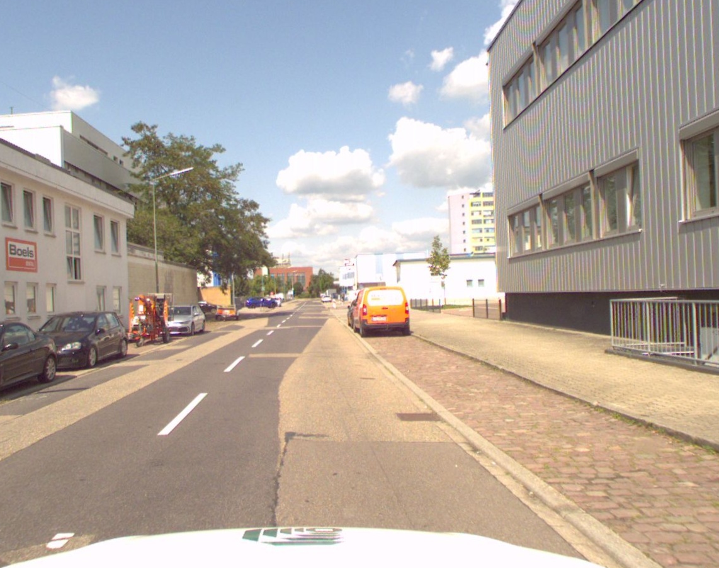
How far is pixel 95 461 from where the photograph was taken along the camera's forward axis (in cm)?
599

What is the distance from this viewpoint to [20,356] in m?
10.7

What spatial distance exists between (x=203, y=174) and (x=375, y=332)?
2443 cm

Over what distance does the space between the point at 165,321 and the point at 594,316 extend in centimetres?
1582

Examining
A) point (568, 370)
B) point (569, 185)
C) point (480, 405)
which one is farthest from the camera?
point (569, 185)

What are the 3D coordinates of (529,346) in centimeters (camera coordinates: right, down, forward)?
(401, 150, 1558)

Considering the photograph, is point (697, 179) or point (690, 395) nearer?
point (690, 395)

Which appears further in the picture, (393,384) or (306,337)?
(306,337)

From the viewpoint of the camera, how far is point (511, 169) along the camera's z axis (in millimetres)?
23465

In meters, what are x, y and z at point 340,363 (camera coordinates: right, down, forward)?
(-0.57, 1.87, 14.68)

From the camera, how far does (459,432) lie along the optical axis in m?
7.45

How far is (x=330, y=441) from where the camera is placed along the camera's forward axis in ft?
22.0

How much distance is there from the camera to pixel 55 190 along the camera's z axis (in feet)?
66.6

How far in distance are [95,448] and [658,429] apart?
6154 mm

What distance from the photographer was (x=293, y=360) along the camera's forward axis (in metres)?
15.0

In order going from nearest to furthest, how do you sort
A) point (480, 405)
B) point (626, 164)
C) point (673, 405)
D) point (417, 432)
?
1. point (417, 432)
2. point (673, 405)
3. point (480, 405)
4. point (626, 164)

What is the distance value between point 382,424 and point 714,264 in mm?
7593

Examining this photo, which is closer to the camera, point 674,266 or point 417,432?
point 417,432

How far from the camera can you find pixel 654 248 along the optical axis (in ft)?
45.6

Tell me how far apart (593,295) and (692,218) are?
203 inches

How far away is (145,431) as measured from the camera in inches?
294

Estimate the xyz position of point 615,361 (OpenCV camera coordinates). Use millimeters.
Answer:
(4530, 1404, 11748)

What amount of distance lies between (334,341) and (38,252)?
415 inches
